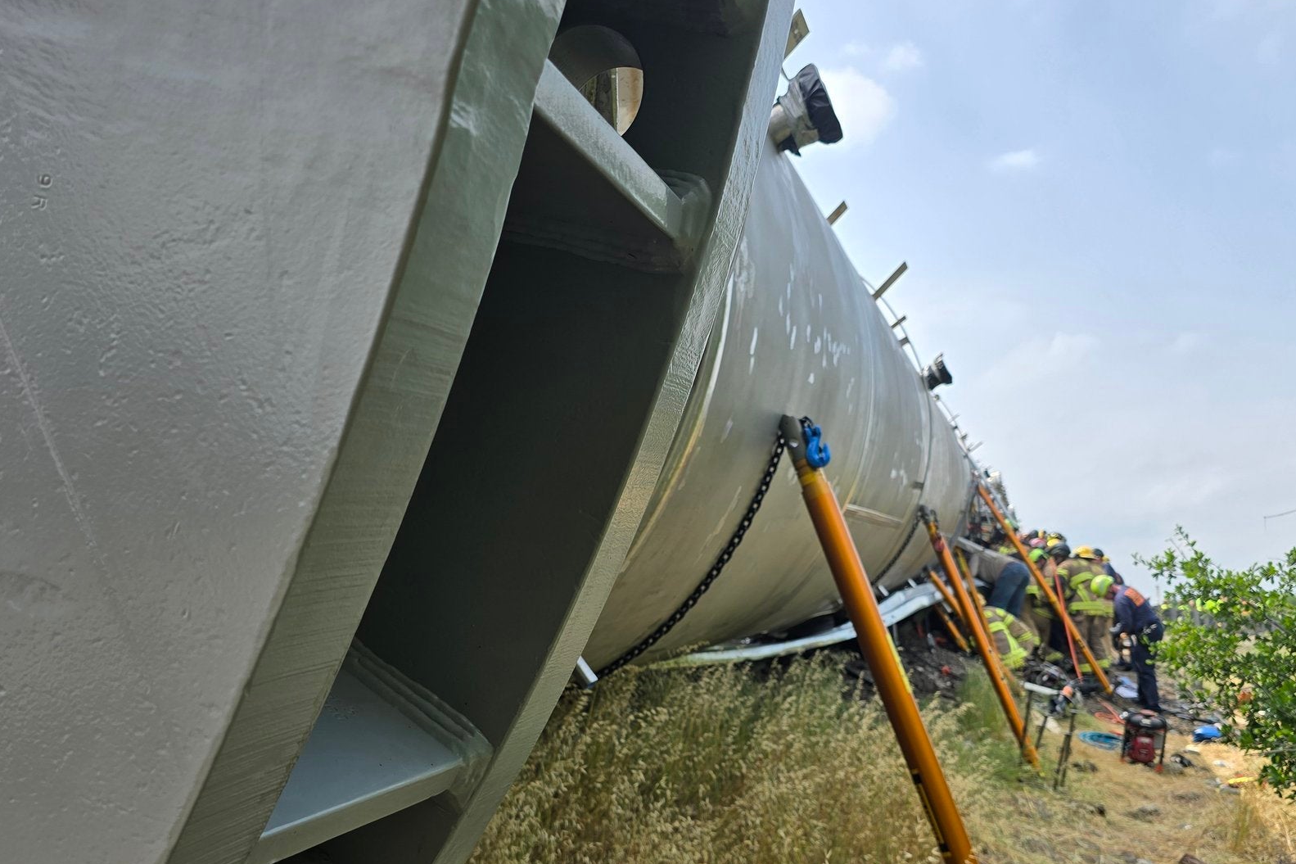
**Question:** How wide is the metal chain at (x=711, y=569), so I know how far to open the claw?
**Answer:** Maybe 0.04 metres.

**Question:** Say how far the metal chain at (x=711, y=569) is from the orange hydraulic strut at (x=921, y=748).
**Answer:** That's roughly 0.91 metres.

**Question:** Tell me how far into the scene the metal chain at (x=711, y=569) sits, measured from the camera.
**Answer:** Estimated at 4.07 metres.

